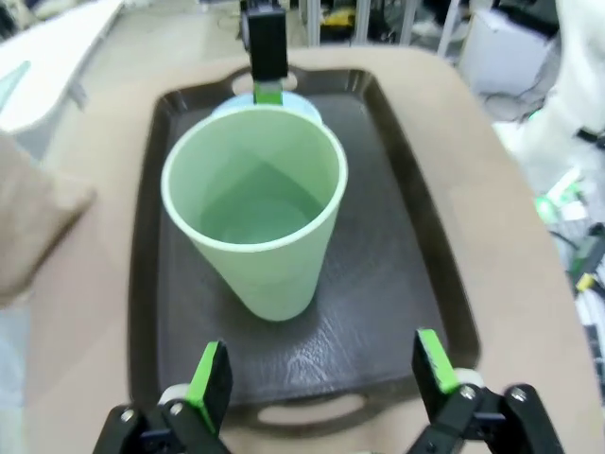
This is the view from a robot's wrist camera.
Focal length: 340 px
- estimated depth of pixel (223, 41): 83 in.
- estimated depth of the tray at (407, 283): 12 in.
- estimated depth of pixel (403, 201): 13 in.
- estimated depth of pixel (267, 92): 10 in.
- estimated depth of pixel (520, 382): 10 in.
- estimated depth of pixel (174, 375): 10 in.
